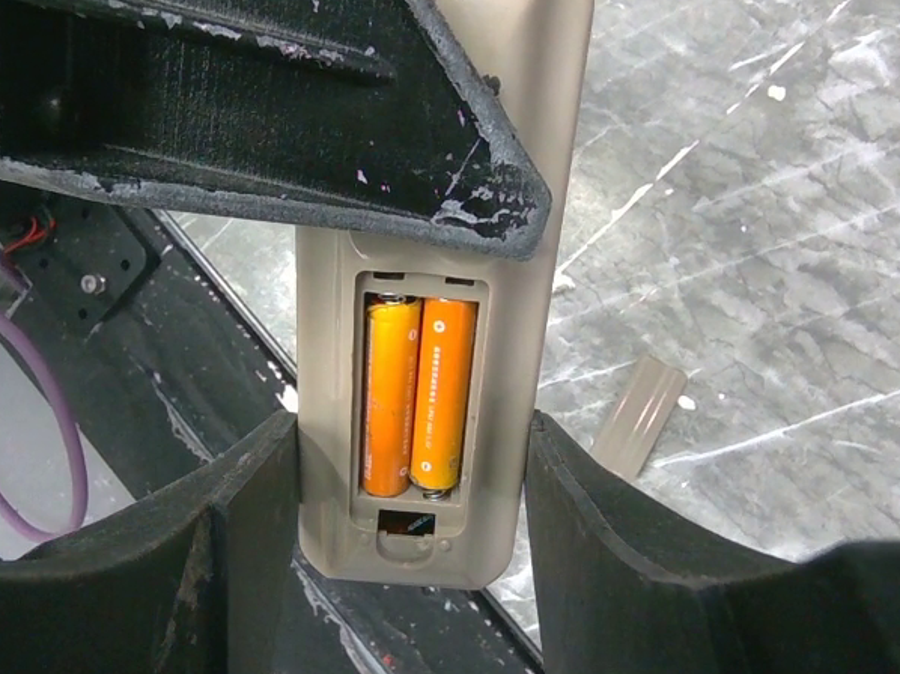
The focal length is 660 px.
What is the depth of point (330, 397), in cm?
12.7
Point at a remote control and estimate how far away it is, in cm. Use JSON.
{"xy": [504, 435], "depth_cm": 13.0}
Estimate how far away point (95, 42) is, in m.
0.089
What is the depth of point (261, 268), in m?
0.352
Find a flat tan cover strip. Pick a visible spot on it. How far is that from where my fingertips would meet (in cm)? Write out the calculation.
Where the fingertips would meet: at (412, 423), depth ≈ 14.9 cm
Flat tan cover strip: at (640, 414), depth ≈ 30.4 cm
Ahead = object depth − fingertip depth = 30.4 − 14.9 = 15.5 cm
Right of the fingertips ≈ 10.0 cm
Down from the fingertips ≈ 1.5 cm
Total distance = √(ahead² + right² + down²) = √(15.5² + 10.0² + 1.5²) = 18.5 cm
